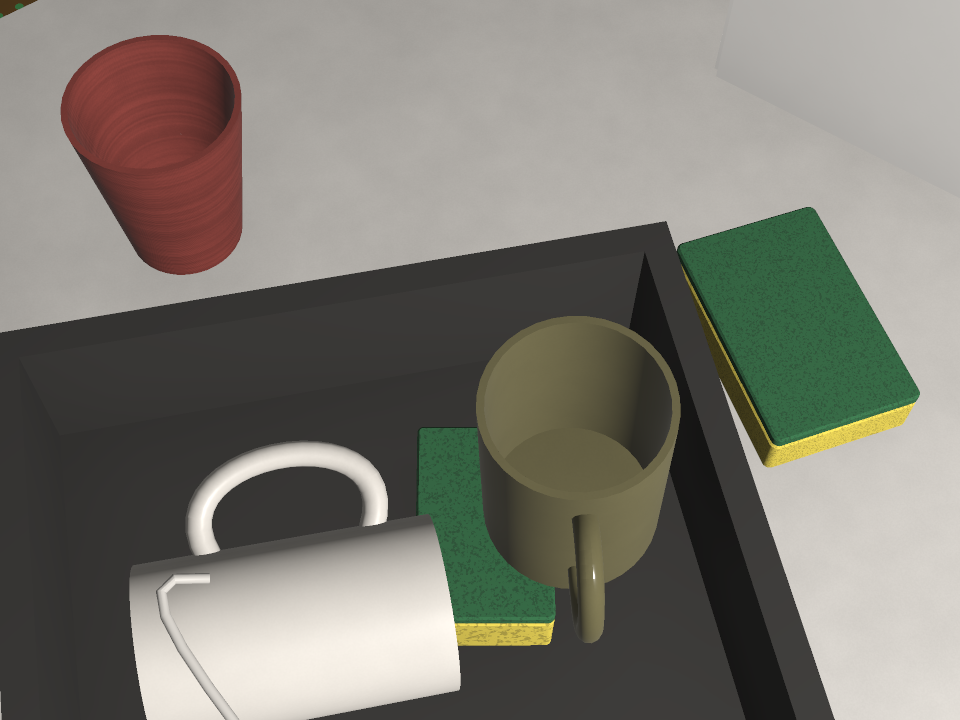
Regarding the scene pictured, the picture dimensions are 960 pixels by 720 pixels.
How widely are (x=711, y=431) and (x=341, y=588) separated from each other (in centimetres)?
16.9

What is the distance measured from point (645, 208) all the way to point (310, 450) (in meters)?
0.266

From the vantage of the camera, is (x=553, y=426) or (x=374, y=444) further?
(x=374, y=444)

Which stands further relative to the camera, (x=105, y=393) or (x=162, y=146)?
(x=162, y=146)

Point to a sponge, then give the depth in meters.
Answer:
(794, 337), 0.666 meters

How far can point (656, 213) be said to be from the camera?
0.736m

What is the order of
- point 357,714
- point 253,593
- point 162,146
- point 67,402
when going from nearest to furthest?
1. point 253,593
2. point 357,714
3. point 67,402
4. point 162,146

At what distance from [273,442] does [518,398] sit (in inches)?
5.58

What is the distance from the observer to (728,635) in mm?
606

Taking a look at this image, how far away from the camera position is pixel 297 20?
2.621 feet

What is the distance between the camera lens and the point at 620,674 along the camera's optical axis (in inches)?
24.06

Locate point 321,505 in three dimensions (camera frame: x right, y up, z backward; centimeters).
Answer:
(-7.2, -6.6, -64.8)

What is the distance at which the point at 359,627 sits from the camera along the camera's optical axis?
1.695 ft

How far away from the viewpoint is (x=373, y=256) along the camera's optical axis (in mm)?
720

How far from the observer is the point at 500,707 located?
60.3 centimetres

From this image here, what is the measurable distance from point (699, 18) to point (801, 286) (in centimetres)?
20.2

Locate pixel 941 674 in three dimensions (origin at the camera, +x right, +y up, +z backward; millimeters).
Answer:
(198, -135, -616)

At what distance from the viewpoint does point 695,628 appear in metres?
0.622
